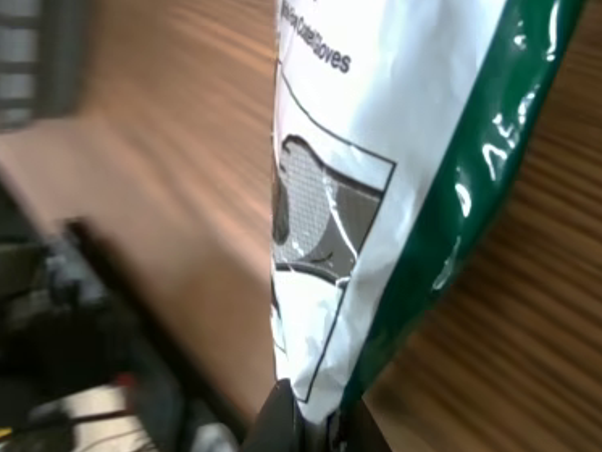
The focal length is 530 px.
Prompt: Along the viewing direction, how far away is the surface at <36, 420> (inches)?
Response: 12.9in

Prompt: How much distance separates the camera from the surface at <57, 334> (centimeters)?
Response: 36.4cm

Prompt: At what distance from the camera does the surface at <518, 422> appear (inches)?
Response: 7.9in

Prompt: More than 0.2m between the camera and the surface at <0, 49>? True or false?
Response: true

